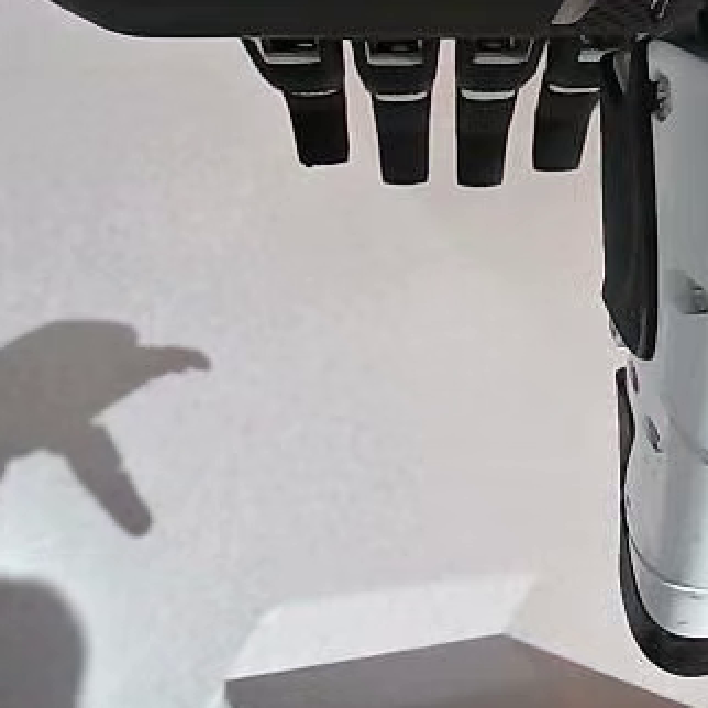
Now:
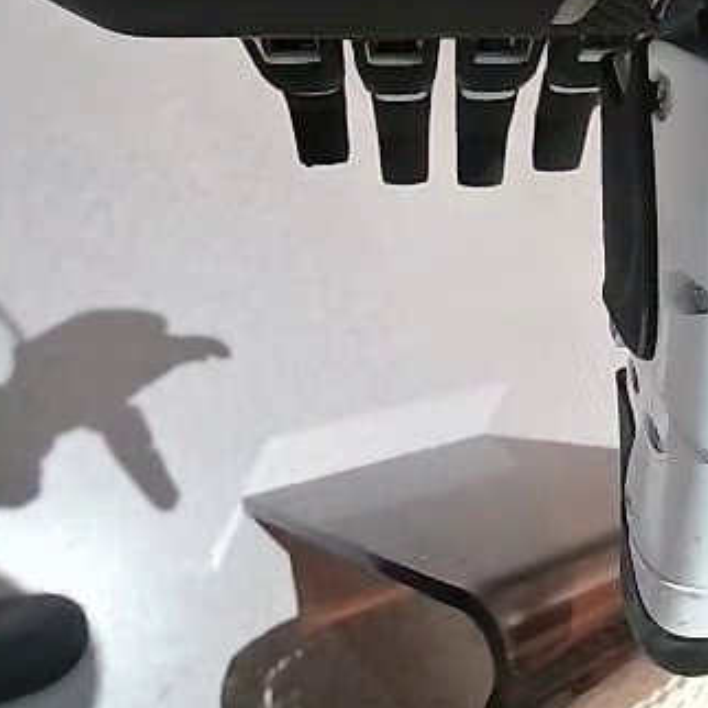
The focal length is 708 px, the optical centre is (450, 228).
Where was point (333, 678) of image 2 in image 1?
out of view
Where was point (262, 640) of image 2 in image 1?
out of view
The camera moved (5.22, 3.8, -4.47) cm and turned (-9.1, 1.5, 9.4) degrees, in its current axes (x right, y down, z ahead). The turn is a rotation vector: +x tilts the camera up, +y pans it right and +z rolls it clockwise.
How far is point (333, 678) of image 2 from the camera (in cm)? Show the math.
Match in image 1: out of view, so can't triangulate
Depth ≈ 62.8 cm
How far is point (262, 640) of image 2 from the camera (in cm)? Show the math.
Match in image 1: out of view, so can't triangulate
Depth ≈ 60.7 cm
